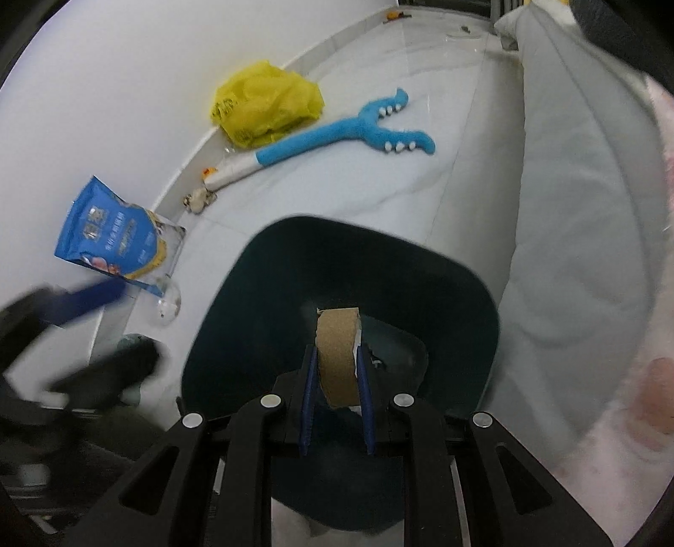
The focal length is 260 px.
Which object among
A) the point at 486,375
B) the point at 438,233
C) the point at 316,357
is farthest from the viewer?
the point at 438,233

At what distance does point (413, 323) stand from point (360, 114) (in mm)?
572

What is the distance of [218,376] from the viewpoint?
228 millimetres

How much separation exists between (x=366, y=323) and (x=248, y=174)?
0.53 metres

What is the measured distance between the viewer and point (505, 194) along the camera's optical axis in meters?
0.48

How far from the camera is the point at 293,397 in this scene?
81 mm

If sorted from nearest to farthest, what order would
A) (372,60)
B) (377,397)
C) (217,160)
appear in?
(377,397) < (217,160) < (372,60)

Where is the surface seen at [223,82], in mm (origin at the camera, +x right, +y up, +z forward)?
(-368, 630, 621)

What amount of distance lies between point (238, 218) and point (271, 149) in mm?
212

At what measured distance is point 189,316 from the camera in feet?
1.85

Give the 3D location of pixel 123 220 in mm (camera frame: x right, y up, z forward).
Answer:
(-524, 136, 473)

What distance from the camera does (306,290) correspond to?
1.116ft

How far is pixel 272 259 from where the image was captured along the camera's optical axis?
247mm

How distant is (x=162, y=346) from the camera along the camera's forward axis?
0.56 m

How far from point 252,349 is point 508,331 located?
258 millimetres

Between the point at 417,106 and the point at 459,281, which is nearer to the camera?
the point at 459,281

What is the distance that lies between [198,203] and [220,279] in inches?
10.63

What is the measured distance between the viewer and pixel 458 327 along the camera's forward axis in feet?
0.74

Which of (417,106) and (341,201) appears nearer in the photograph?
(341,201)

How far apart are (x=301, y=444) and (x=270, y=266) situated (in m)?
0.20

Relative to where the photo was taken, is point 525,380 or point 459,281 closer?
point 525,380

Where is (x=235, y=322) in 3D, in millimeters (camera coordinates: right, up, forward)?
(-99, -48, 238)

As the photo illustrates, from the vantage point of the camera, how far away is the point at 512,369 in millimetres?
134
